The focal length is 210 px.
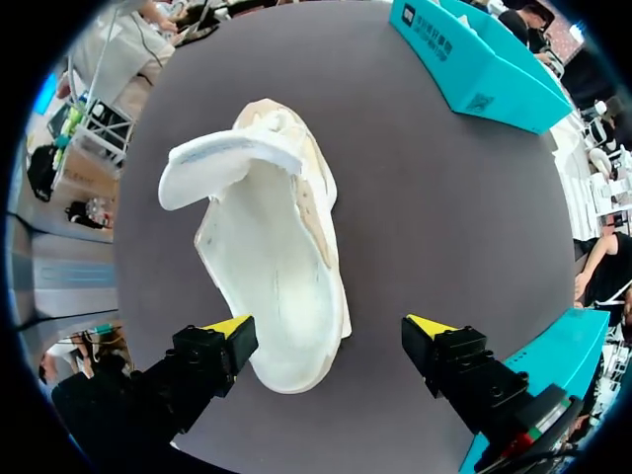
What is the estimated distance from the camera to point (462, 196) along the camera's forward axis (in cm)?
23.0

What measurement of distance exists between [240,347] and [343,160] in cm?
22.2

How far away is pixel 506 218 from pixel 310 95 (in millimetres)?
343

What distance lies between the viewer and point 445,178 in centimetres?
23.3

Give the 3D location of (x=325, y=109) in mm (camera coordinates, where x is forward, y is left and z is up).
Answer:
(246, 7, 186)

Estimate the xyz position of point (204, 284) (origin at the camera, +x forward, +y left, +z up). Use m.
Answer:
(0.226, 0.159, -0.053)

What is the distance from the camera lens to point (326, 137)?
24.1 centimetres

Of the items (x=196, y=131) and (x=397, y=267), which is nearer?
(x=397, y=267)

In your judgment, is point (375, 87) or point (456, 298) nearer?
point (456, 298)

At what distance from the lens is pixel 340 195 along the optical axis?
23.3 cm

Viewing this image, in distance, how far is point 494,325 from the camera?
21.2 cm

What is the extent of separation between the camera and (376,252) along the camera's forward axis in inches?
8.90

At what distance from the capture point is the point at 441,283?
22.1cm

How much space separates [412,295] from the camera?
0.220 metres

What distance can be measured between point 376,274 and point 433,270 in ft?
0.229

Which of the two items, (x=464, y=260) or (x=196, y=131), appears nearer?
(x=464, y=260)

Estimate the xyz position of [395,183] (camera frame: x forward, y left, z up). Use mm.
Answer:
(233, -78, 72)

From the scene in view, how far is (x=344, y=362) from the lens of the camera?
0.214 m

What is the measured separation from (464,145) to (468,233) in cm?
13.5

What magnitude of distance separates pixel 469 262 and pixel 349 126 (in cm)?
23.5

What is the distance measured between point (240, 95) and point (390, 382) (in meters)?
0.474
